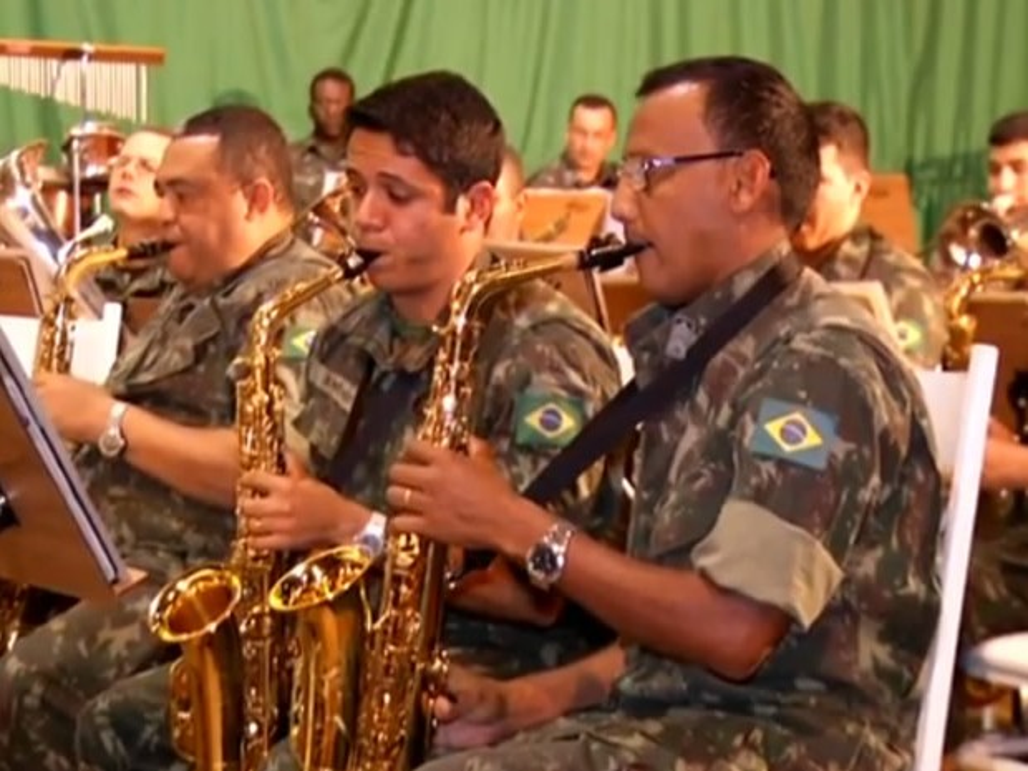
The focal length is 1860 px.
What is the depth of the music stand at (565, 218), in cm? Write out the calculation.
Edges: (522, 217), (606, 217)
Physical span ≈ 28.6 cm
Span in the image = 606 - 522 = 84 px
Depth = focal length · physical span / span in the image = 1860 · 28.6 / 84 = 633.3 cm
